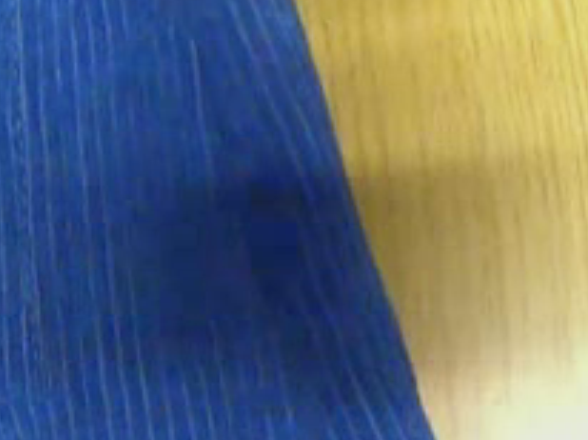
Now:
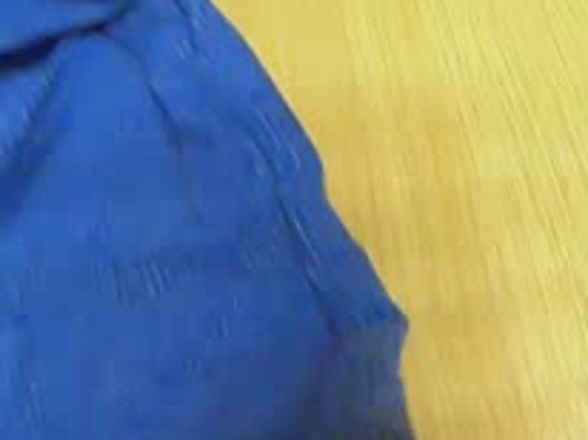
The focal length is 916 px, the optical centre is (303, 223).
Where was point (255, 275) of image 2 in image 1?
out of view
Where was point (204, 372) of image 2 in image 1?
out of view
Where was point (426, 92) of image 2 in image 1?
out of view
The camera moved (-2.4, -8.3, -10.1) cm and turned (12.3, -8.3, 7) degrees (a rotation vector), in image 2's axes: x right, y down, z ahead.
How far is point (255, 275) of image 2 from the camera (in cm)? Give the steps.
Same point in image 1: out of view, so can't triangulate
Depth by eye ≈ 28.5 cm
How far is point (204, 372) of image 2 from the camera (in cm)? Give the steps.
Same point in image 1: out of view, so can't triangulate
Depth by eye ≈ 27.6 cm
